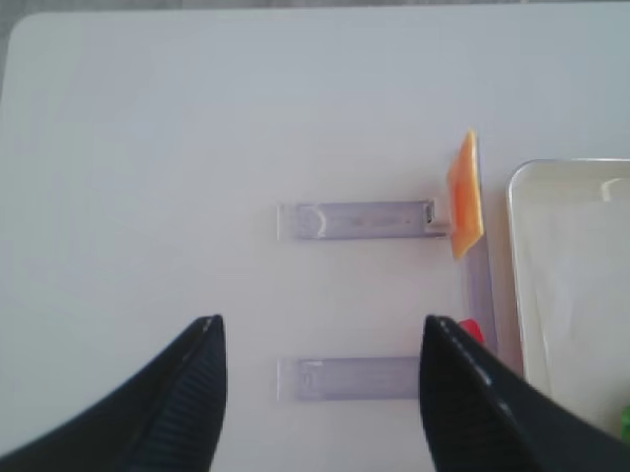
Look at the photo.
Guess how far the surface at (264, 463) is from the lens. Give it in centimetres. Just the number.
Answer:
43.3
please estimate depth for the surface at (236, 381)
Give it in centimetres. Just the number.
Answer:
44.8
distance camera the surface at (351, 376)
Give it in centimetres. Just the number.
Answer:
44.4
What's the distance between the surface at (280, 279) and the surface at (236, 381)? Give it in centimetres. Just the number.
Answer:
9.4
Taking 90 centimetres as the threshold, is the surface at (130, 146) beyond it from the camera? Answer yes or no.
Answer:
no
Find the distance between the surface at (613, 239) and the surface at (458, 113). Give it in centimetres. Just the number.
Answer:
17.7
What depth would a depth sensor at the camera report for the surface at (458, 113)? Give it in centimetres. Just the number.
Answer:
48.8
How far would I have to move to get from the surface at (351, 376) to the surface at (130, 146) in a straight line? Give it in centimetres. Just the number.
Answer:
29.9
